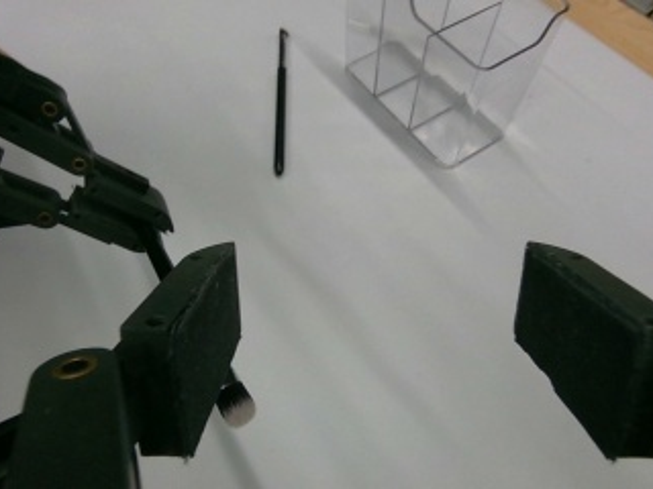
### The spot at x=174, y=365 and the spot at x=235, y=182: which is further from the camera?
spot at x=235, y=182

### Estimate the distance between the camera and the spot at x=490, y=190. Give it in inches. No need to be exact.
12

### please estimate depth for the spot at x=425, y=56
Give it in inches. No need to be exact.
10

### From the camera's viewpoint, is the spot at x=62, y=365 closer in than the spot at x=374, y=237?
yes

